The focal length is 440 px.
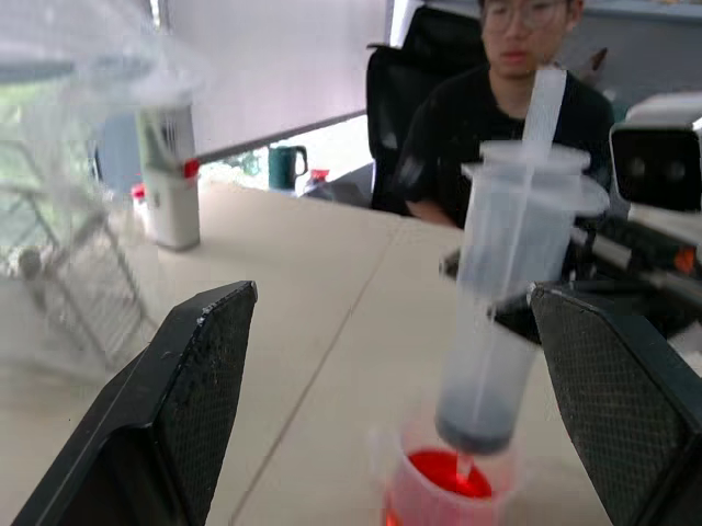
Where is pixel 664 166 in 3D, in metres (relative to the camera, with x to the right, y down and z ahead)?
(0.131, -0.042, 0.179)

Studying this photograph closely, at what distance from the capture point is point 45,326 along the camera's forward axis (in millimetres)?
271

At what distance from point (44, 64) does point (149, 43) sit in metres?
0.06

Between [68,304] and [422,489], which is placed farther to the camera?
[68,304]

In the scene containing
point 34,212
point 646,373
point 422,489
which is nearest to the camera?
point 646,373

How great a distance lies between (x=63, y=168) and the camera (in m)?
0.28

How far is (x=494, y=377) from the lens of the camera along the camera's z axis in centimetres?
18.4

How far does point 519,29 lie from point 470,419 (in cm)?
82.5

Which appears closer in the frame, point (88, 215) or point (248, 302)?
point (248, 302)

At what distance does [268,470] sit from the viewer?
1.000ft

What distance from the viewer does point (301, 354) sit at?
412 mm

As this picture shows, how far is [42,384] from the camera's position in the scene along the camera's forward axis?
330 mm

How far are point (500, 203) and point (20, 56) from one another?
296 millimetres

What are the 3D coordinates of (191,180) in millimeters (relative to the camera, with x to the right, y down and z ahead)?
(-188, -101, 513)

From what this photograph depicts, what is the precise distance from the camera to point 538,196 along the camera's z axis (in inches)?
5.77

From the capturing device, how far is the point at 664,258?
0.17 metres

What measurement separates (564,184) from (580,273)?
6.4 cm

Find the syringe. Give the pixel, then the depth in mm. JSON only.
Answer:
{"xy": [498, 297], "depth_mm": 165}
